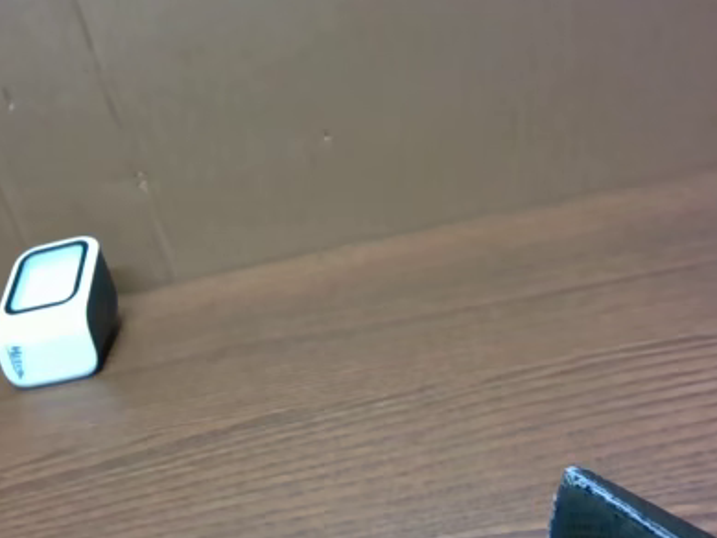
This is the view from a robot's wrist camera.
the surface at (520, 43) camera depth	57.0 cm.
the surface at (463, 212) observed depth	63.8 cm.
viewer distance to the surface at (605, 170)	63.4 cm.
the surface at (463, 212)–the surface at (266, 408) distance	32.3 cm.
closer to viewer the surface at (266, 408) vs the surface at (485, 91)	The surface at (266, 408).
